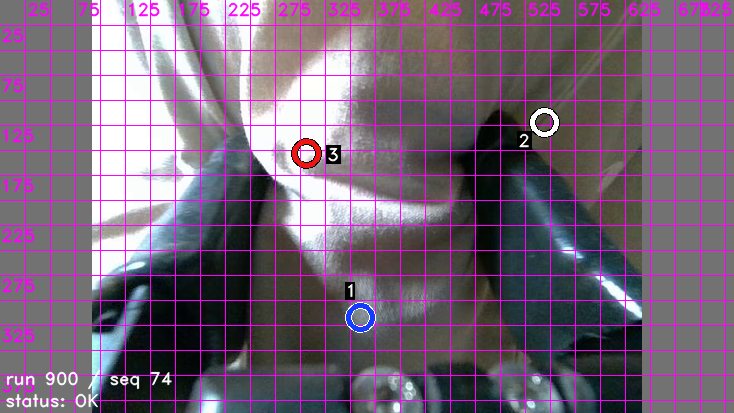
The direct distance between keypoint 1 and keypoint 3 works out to 1.3 inches.
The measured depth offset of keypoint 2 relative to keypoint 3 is 1.2 inches.
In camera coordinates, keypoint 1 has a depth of 2.5 inches.
